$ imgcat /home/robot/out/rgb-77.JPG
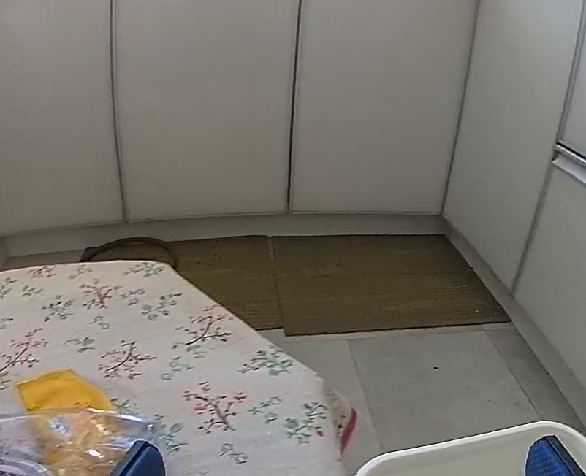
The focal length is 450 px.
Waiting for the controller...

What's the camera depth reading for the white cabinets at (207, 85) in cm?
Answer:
95 cm.
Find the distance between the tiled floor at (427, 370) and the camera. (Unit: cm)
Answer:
76 cm.
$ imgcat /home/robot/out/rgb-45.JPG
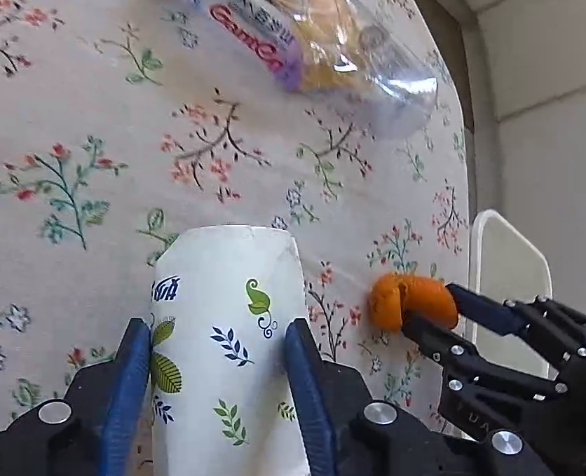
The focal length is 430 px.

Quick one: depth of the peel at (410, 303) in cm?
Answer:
25 cm.
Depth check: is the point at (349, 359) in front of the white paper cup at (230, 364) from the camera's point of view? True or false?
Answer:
False.
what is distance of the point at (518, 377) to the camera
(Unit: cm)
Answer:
19 cm.
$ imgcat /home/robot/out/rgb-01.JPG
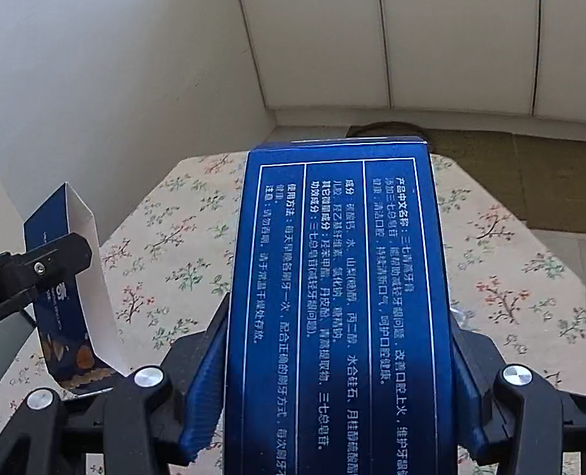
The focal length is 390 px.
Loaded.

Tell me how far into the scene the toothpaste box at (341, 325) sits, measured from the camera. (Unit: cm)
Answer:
10 cm.
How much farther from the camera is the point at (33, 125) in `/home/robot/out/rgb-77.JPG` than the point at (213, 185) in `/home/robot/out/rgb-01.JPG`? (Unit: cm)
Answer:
35 cm.
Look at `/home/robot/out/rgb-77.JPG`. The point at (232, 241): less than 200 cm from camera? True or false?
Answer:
True.
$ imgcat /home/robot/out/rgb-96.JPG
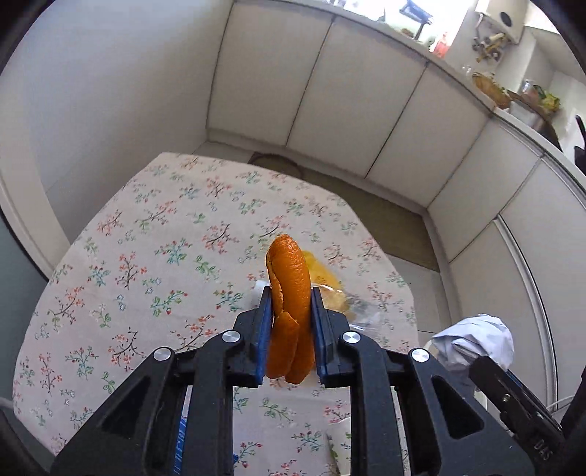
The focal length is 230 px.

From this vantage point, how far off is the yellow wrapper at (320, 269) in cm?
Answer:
36 cm.
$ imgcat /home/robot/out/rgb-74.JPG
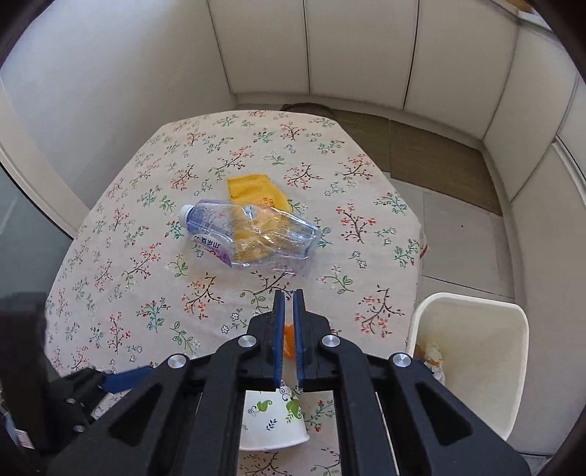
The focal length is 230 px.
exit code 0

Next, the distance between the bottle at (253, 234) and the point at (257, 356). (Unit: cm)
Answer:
19 cm.
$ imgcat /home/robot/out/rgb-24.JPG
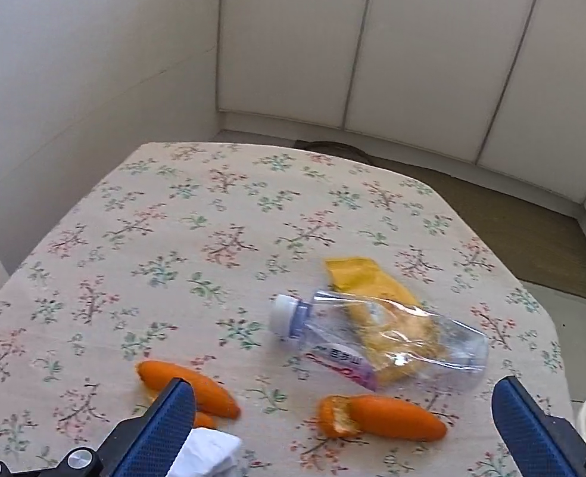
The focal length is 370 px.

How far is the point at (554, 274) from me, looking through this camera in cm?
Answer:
78 cm.
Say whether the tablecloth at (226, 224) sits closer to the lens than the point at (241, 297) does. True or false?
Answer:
False.
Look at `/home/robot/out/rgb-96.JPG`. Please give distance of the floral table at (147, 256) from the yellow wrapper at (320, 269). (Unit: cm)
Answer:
27 cm.
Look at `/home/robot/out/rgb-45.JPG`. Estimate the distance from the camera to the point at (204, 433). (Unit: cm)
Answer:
10 cm.
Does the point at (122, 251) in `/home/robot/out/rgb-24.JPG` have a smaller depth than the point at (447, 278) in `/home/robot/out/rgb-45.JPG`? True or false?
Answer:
False.
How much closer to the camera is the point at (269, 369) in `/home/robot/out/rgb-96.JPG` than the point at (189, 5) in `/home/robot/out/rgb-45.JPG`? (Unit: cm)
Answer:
10 cm.
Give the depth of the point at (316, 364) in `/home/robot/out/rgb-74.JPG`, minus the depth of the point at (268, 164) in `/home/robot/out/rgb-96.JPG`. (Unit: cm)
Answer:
-93 cm.
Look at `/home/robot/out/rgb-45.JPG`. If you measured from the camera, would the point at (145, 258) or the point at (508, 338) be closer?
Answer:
The point at (145, 258).
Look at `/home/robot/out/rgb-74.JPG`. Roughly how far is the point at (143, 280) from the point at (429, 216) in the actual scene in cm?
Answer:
71 cm.
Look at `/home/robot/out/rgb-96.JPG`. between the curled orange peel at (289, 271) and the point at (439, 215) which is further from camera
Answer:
The point at (439, 215).
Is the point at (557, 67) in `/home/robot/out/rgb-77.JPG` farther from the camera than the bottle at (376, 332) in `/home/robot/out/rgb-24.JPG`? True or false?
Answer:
True.
